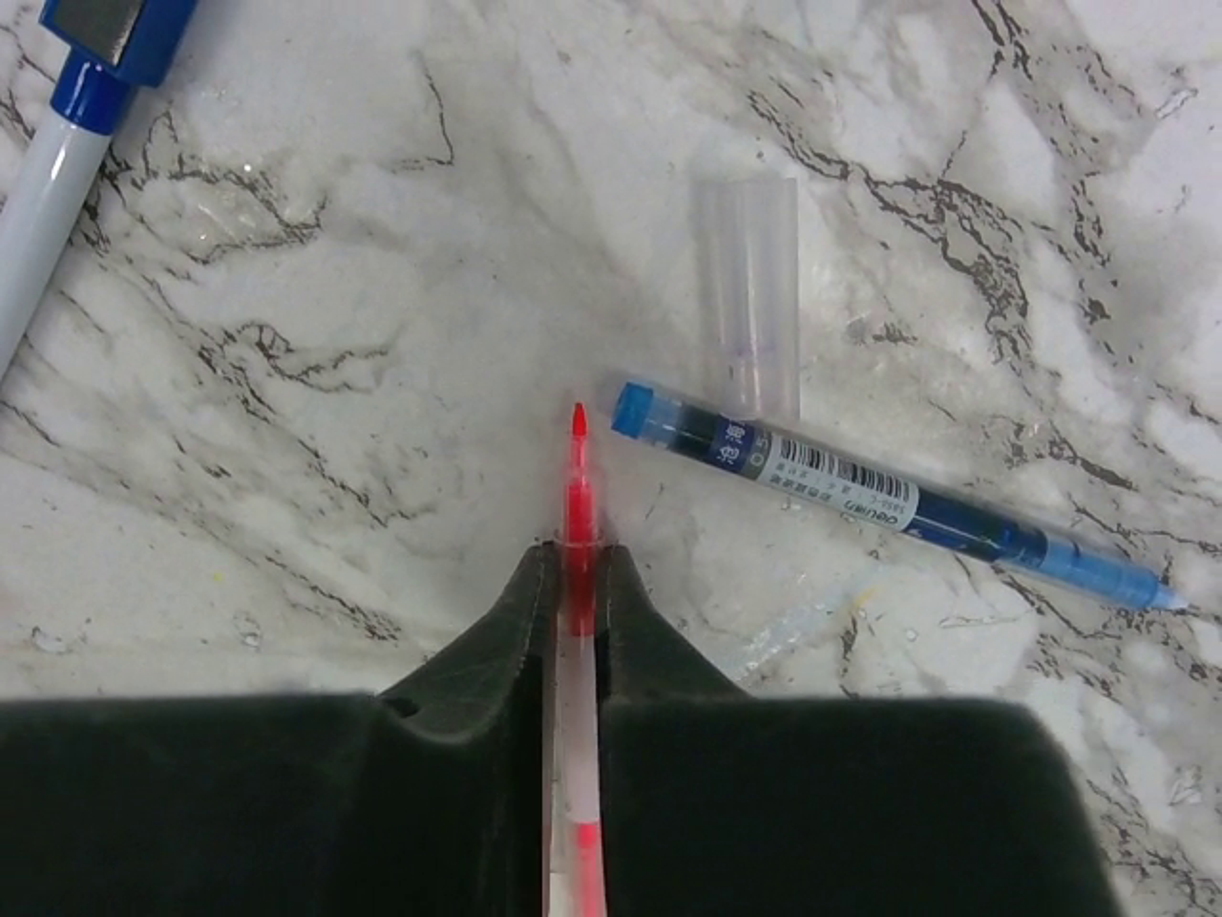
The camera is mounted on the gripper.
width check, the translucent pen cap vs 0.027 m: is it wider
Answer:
no
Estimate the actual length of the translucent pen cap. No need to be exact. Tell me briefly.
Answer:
About 0.04 m, I think.
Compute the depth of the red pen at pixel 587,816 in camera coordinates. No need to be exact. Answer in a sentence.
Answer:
It's 0.03 m away.
